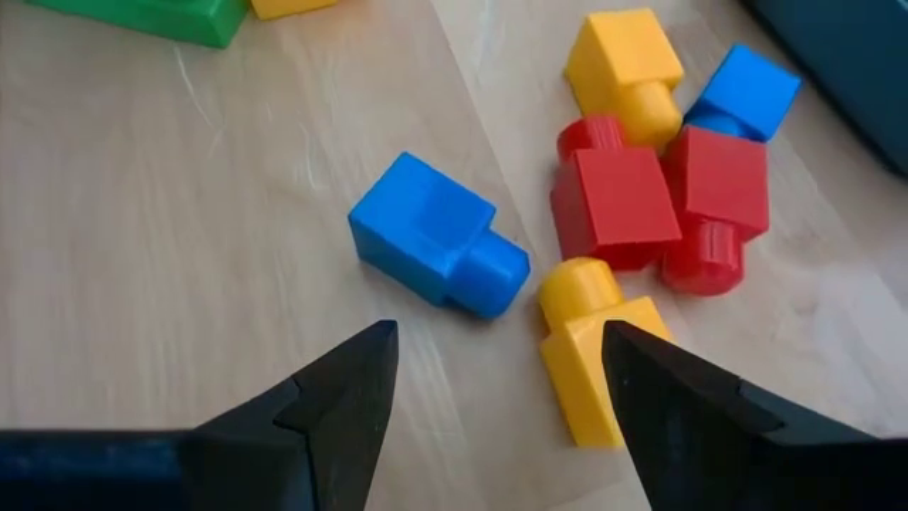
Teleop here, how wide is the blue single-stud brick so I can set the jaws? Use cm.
4.0
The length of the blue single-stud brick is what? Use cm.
5.9
